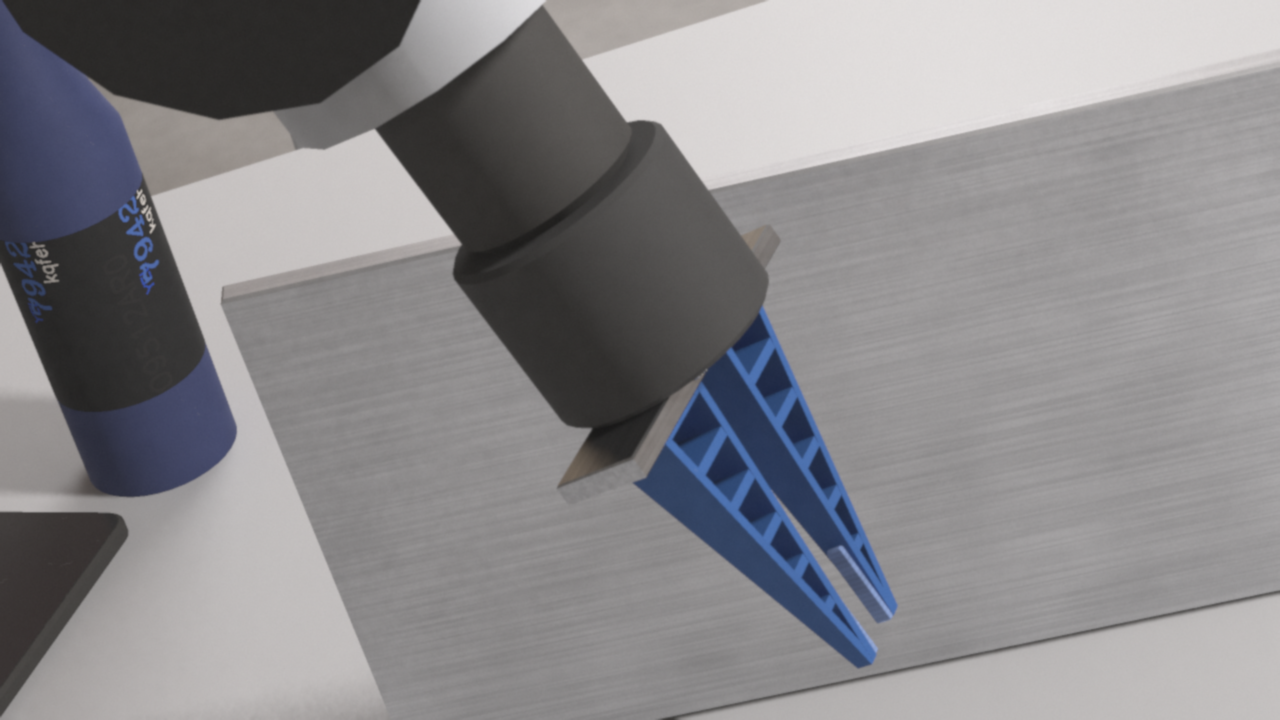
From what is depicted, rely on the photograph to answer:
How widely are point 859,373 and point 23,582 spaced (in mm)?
371

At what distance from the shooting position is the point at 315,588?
40.22 inches

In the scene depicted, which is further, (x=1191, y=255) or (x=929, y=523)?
(x=929, y=523)

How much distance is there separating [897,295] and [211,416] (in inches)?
14.64

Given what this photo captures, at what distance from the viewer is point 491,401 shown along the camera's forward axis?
0.829 meters

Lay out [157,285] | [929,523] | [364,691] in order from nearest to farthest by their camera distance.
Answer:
[929,523] → [364,691] → [157,285]

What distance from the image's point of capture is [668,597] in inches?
34.70

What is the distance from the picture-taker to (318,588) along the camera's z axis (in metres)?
1.021

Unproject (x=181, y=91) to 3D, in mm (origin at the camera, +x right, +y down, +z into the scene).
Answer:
(-98, -57, 620)

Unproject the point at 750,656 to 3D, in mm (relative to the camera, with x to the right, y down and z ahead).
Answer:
(34, 92, 899)

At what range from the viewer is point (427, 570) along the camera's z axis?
868 mm

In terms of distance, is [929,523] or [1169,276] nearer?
[1169,276]

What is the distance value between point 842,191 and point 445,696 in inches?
8.67

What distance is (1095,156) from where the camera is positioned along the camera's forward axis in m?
0.788

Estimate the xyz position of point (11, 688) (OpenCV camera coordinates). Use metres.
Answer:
(-0.218, 0.114, 1.005)

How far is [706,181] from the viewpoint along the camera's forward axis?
2.597ft

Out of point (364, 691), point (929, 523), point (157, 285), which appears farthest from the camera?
point (157, 285)

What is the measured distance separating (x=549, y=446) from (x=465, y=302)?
58mm

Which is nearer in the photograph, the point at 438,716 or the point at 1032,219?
the point at 1032,219

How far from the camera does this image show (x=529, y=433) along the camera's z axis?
837 millimetres

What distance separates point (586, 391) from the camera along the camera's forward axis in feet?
2.191

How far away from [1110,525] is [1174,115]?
148 millimetres

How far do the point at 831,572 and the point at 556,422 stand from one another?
4.10 inches
